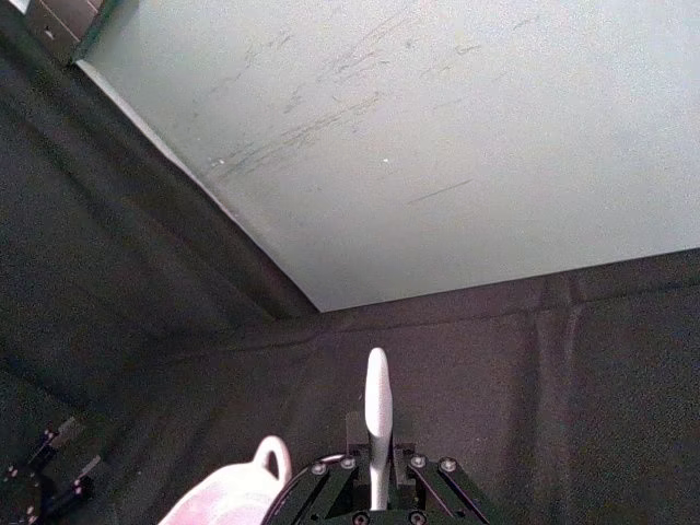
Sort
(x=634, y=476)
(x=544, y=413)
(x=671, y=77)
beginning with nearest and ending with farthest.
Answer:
(x=634, y=476) → (x=544, y=413) → (x=671, y=77)

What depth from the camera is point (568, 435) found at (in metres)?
0.275

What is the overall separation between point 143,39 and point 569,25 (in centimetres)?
65.8

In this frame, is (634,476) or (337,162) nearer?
(634,476)

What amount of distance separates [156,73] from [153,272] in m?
0.407

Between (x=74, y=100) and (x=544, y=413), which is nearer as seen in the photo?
(x=544, y=413)

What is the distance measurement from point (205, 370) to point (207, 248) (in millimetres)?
384

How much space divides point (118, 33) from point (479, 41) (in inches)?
23.87

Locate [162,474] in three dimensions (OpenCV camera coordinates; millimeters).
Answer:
(-227, 256, 518)

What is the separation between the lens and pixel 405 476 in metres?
0.133

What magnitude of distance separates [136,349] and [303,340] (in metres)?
0.578

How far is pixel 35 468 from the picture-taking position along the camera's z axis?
0.449 m

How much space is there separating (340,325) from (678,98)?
19.41 inches

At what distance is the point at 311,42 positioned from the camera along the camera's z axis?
631 millimetres

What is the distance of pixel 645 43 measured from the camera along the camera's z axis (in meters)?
0.492

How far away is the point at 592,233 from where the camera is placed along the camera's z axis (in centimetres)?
69.1

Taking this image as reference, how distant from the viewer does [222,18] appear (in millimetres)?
651

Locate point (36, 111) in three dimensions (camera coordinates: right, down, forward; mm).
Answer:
(-578, -282, 789)

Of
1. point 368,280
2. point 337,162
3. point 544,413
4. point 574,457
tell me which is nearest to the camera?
point 574,457

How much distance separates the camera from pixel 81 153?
831 mm

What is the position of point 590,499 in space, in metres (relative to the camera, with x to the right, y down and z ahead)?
(0.138, 0.135, 0.245)

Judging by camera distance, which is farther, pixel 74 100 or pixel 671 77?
pixel 74 100

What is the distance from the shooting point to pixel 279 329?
59.6cm
